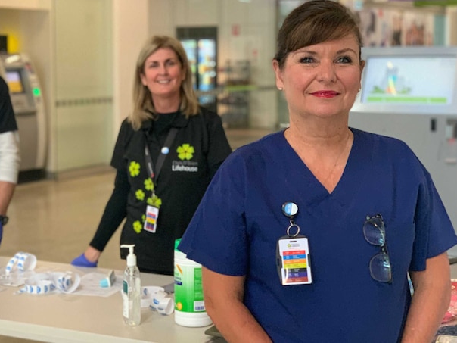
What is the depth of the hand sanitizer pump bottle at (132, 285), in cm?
248.4
